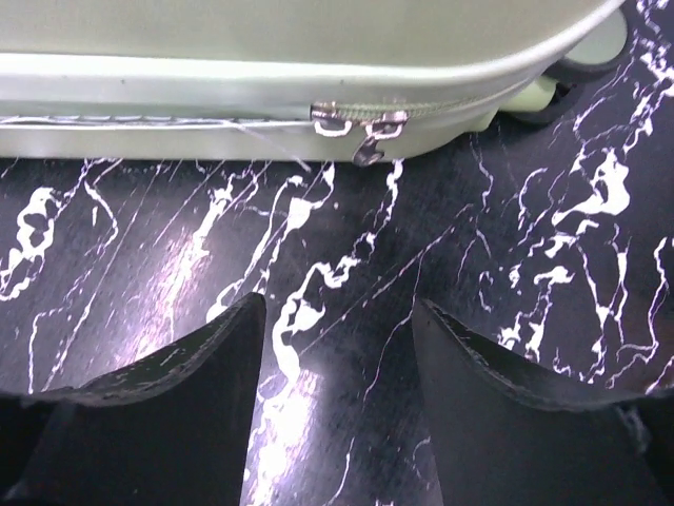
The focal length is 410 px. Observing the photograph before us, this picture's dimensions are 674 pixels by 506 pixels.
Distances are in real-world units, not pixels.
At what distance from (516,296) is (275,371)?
0.149 meters

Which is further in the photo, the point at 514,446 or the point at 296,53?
the point at 296,53

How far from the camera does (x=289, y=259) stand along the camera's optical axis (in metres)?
0.246

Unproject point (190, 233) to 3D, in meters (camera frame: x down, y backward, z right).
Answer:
(-0.014, -0.247, -0.091)

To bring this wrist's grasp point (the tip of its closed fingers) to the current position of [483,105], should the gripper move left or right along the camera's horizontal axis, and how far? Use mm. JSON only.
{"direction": "right", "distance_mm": 50}

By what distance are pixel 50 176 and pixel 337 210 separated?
0.178 metres

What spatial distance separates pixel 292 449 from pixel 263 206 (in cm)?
14.4

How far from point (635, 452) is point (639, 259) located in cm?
25.3

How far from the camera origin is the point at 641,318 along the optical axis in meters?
0.243

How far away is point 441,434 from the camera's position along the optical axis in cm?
10.6

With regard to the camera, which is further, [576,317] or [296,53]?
[576,317]

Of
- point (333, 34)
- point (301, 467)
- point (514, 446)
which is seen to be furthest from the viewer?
point (301, 467)

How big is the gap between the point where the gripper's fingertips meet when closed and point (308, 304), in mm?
97

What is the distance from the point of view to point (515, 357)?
0.093 metres

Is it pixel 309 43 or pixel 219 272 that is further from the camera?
pixel 219 272

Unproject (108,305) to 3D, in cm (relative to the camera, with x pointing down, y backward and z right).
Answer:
(2.8, -24.5, -13.9)

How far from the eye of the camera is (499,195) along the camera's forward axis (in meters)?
0.248

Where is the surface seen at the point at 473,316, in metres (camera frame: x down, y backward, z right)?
(0.035, -0.243, 0.078)

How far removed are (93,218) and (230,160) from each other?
3.55 inches

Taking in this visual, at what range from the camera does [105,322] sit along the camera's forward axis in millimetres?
244

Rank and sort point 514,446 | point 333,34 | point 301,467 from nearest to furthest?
point 514,446 < point 333,34 < point 301,467

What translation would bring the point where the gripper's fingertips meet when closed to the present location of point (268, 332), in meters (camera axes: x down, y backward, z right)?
(0.025, -0.094, -0.041)

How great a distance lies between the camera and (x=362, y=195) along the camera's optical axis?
0.815 feet

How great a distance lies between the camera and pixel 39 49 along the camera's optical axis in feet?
0.351

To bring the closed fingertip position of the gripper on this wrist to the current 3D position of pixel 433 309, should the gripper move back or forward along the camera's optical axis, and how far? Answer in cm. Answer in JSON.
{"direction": "back", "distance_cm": 1.9}

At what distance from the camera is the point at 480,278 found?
0.803 ft
